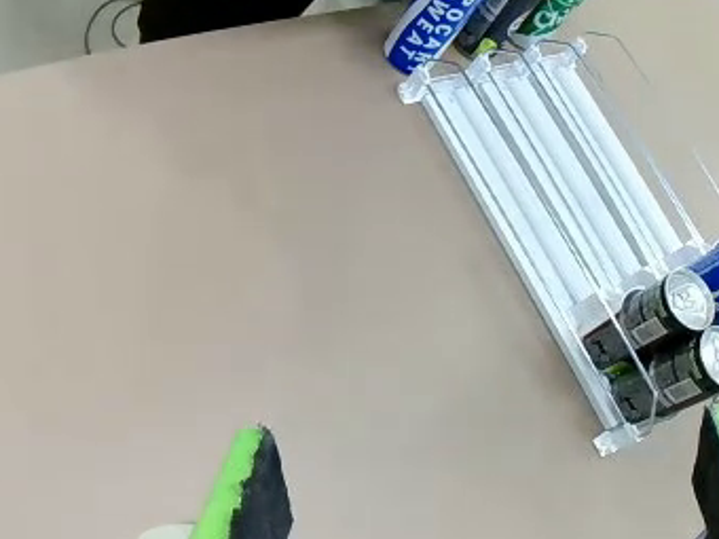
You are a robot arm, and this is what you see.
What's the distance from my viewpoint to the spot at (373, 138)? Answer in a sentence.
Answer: I'd estimate 66.3 cm.
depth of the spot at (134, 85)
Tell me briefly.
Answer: Maybe 59.2 cm.
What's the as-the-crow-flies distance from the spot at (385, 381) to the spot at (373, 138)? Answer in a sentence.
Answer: I'd say 21.7 cm.
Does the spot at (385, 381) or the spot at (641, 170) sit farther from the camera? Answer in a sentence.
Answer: The spot at (641, 170) is further away.
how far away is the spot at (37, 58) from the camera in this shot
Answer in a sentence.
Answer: Its depth is about 155.8 cm.
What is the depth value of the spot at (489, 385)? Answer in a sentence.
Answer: The camera is 60.9 cm from the spot at (489, 385).
